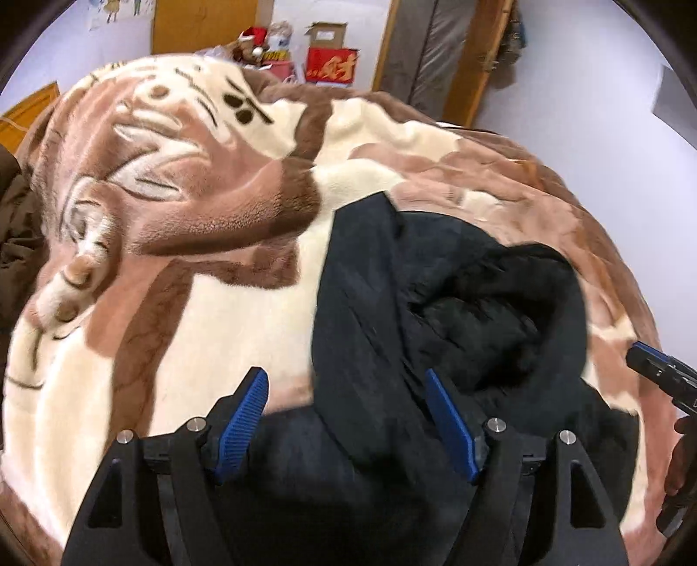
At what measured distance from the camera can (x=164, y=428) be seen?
0.574 ft

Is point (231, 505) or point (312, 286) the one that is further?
point (312, 286)

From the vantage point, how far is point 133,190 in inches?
9.55

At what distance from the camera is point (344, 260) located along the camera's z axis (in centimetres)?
20.2

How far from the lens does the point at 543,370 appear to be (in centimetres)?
18.1

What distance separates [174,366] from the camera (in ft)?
0.681

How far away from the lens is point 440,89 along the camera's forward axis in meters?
1.999

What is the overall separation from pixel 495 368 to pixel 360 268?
0.128 m

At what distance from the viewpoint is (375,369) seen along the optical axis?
0.179 metres

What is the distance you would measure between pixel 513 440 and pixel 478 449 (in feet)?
0.038

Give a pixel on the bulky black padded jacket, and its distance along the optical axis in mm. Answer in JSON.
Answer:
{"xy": [441, 305], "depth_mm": 227}

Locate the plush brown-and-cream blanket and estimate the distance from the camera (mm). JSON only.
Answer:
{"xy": [183, 269], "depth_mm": 272}

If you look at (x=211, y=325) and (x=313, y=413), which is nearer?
(x=313, y=413)

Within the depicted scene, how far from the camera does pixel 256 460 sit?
0.151 metres

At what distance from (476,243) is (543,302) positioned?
96 millimetres

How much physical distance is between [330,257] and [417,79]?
2840 mm

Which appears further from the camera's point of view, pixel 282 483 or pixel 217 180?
pixel 217 180

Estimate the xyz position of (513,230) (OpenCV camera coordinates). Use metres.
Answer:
(0.310, -0.127, 0.412)

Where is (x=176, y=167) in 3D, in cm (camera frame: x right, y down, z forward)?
(-20.6, -16.1, 25.2)
